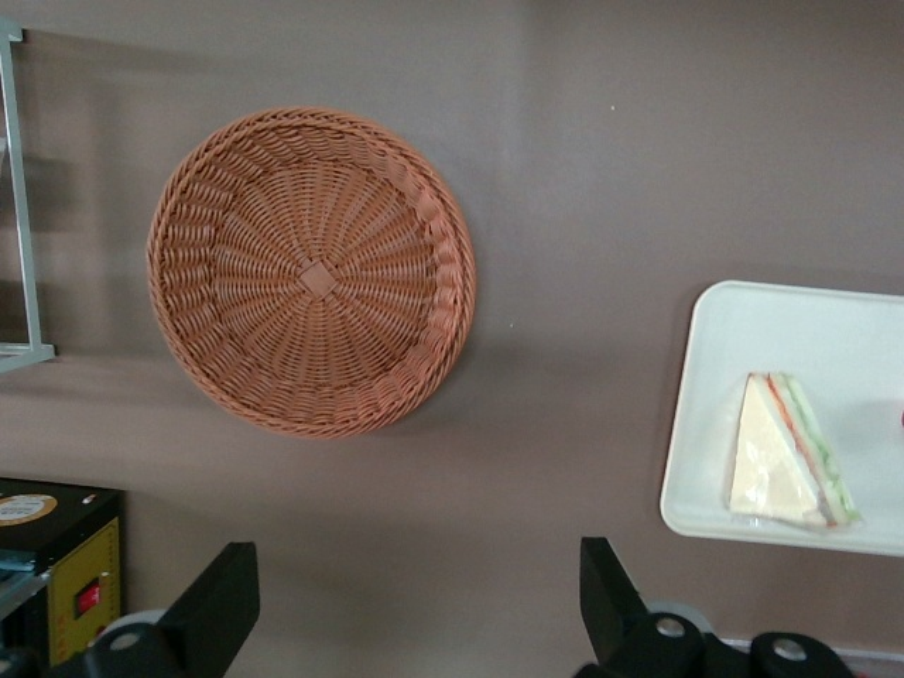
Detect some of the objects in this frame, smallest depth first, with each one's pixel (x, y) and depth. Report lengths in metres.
black and yellow box: [61, 582], 0.500 m
light blue metal rack: [13, 356], 0.523 m
round wicker basket: [311, 273], 0.528 m
white rectangular tray: [846, 349], 0.532 m

